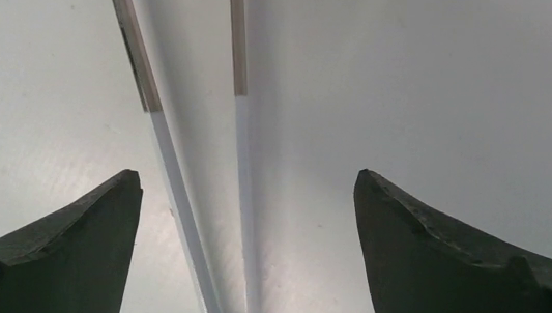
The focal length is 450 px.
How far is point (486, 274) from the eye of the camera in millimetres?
74

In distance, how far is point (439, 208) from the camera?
224mm

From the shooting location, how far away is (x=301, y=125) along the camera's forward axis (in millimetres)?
222

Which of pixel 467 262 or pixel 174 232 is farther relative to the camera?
pixel 174 232

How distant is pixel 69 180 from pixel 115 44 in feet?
0.250

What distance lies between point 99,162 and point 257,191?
0.276 ft

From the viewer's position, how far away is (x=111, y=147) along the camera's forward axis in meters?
0.229

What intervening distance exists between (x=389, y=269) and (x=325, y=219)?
11.1 centimetres

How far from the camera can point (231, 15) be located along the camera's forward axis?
21.7cm

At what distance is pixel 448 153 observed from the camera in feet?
0.722

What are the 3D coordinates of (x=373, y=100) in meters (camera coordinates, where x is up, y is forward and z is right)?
(0.028, 0.219, 0.047)

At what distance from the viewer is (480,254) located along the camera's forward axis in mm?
86

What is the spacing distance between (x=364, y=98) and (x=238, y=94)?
62 mm

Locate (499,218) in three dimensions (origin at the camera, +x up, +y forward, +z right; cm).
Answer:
(-2.9, 22.2, 10.8)

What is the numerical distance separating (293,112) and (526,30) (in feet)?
0.380

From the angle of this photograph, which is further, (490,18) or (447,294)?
(490,18)

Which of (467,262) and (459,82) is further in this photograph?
(459,82)

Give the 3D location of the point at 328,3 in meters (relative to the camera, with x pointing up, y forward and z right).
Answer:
(0.074, 0.214, 0.025)

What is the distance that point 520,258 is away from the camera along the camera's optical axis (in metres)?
0.085

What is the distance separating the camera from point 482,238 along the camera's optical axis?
3.77 inches

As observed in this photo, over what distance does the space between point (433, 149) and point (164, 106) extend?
0.135 meters
